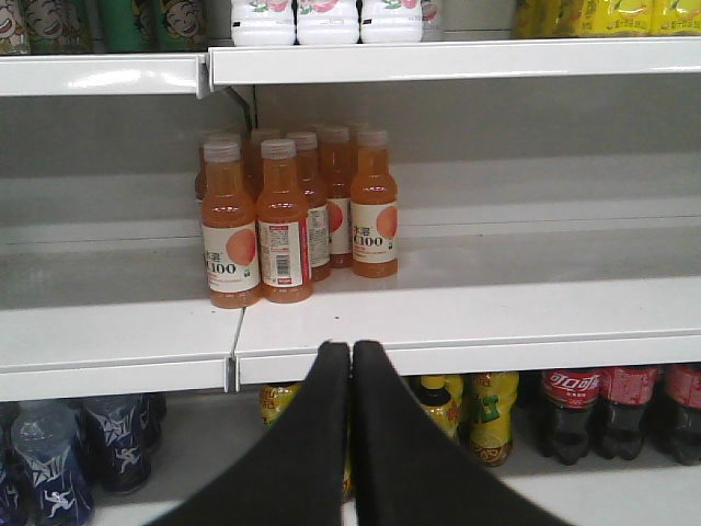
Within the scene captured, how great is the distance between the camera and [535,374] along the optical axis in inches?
33.56

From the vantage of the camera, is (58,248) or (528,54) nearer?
(528,54)

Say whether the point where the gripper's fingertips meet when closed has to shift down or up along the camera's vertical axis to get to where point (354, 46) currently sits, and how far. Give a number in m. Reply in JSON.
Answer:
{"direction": "up", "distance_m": 0.199}

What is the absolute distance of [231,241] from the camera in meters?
0.635

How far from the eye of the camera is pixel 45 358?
566mm

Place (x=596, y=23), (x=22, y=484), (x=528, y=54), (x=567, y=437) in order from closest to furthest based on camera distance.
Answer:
1. (x=528, y=54)
2. (x=596, y=23)
3. (x=22, y=484)
4. (x=567, y=437)

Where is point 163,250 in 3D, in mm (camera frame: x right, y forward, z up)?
(-289, 858, -6)

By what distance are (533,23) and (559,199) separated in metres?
0.300

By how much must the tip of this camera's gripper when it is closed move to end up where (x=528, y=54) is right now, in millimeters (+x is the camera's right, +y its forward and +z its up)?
(156, 351, 196)

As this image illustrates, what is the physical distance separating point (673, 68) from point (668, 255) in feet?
1.320

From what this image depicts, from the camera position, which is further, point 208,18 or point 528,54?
point 208,18

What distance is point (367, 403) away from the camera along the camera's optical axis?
9.0 cm

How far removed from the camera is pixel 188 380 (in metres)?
0.565

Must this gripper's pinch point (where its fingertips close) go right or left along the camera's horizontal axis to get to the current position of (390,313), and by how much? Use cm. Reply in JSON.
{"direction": "right", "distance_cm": 5.1}

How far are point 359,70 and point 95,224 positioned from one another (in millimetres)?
574

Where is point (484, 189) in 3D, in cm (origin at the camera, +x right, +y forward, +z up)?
(22.3, 88.4, 9.4)

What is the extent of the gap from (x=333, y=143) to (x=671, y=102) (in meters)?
0.544

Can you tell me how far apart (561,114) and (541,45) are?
0.419m

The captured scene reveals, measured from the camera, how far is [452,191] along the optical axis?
882mm

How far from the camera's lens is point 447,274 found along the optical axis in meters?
0.752

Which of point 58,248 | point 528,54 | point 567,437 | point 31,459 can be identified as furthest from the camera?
point 58,248

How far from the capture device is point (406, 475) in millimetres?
69

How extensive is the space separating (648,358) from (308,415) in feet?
2.023

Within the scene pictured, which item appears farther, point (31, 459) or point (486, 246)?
point (486, 246)

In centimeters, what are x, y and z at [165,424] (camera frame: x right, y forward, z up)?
(-30.5, 92.1, -30.0)

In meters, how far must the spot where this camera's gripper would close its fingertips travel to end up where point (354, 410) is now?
0.021

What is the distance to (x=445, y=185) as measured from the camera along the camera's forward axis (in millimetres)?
879
